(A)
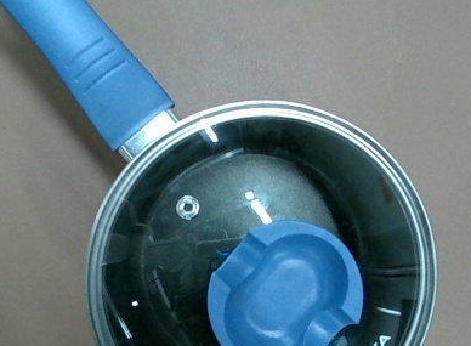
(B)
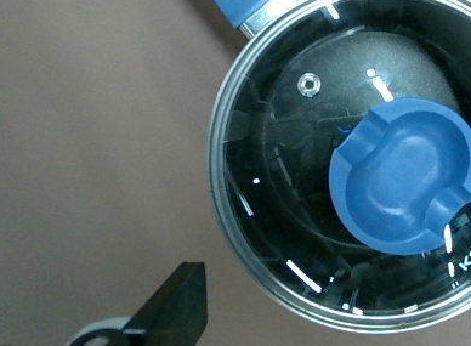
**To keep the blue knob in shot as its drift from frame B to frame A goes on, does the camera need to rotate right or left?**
left

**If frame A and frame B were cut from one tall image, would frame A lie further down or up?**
up

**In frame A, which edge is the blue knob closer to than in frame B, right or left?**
left

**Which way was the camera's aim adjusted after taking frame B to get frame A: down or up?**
up

